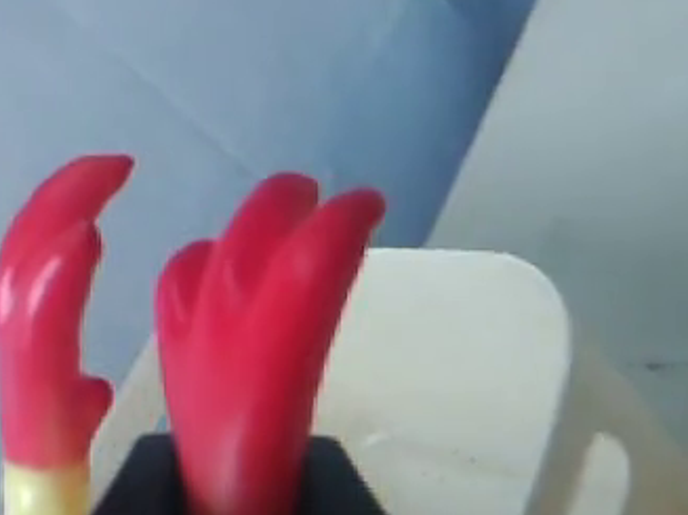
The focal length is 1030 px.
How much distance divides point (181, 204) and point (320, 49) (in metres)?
0.165

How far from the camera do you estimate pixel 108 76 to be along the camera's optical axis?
65.0cm

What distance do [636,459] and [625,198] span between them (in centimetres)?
23.7

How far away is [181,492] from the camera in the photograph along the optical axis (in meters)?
0.104

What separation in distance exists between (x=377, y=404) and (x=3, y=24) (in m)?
0.315

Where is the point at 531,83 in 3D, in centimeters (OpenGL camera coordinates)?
(12.1, 11.4, -69.4)

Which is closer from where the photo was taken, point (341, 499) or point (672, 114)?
point (341, 499)

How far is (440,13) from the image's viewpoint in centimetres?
83.3

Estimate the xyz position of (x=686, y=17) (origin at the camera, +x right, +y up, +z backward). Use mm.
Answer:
(198, 140, -630)

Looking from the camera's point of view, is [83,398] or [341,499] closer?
[341,499]

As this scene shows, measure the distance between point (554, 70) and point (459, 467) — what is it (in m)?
0.281

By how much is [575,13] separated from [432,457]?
324 mm

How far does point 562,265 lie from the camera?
1.909 ft

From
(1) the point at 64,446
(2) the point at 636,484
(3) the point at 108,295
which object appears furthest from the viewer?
(3) the point at 108,295

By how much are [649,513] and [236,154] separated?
414mm

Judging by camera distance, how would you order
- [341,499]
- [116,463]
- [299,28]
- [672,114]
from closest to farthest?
[341,499]
[116,463]
[672,114]
[299,28]

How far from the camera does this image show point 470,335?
458 millimetres

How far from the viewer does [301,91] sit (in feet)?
2.455

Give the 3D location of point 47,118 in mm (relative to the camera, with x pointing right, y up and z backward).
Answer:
(-183, 86, -624)

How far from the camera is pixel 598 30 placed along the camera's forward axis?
2.230ft

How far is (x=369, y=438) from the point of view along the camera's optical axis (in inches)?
22.94

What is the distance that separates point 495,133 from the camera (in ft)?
2.260
